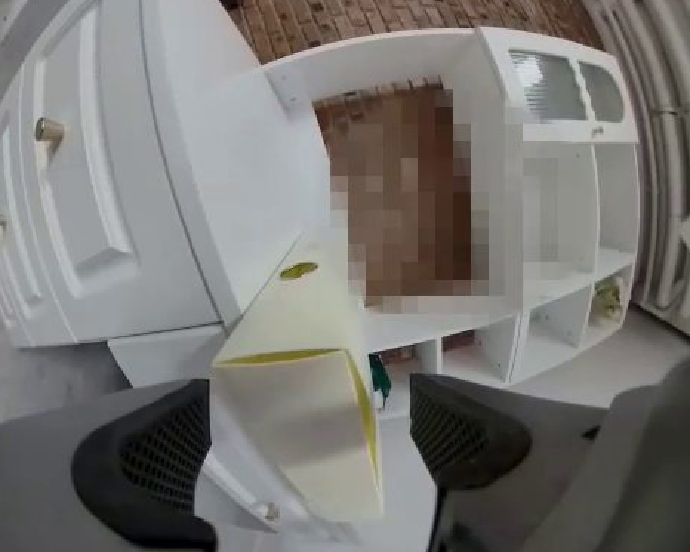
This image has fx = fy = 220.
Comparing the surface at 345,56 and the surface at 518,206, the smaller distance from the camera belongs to the surface at 345,56.
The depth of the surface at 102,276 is 0.129 m.
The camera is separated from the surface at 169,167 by 0.115 m.
